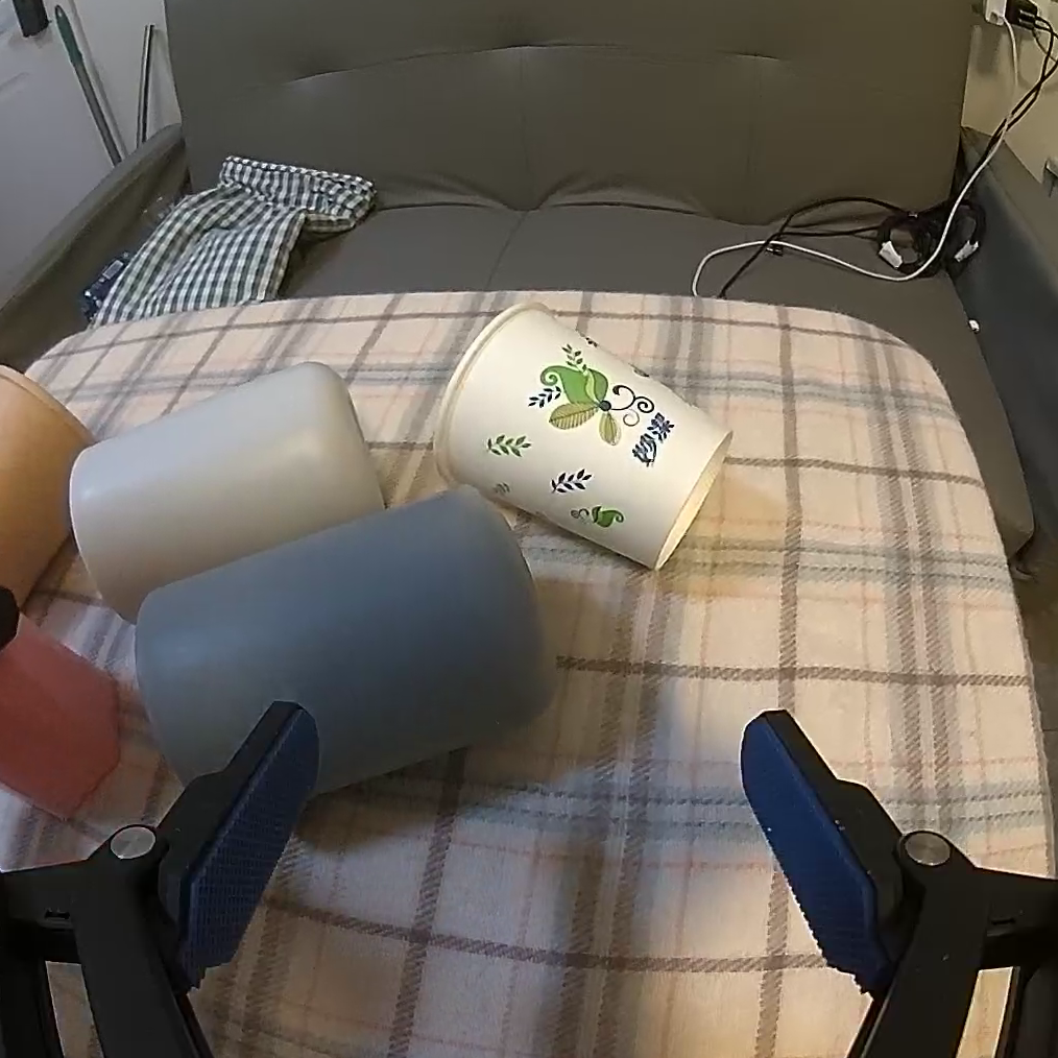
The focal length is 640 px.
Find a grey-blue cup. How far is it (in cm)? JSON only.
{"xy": [402, 623], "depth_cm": 14.8}
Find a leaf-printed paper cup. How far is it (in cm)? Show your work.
Position in the image: (552, 425)
Endpoints: (535, 514), (621, 361)
Apparent span = sqrt((621 - 535)^2 + (514 - 361)^2) = 176 px
True span ≈ 5.6 cm
Distance from the camera = focal length * true span / apparent span = 640 * 5.6 / 176 = 20.4 cm
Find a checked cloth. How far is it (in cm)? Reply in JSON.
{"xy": [534, 962], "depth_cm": 15.1}
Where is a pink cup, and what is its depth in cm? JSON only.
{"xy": [37, 717], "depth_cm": 15.8}
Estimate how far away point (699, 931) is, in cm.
15.2
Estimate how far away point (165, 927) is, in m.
0.059
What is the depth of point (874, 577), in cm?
21.2
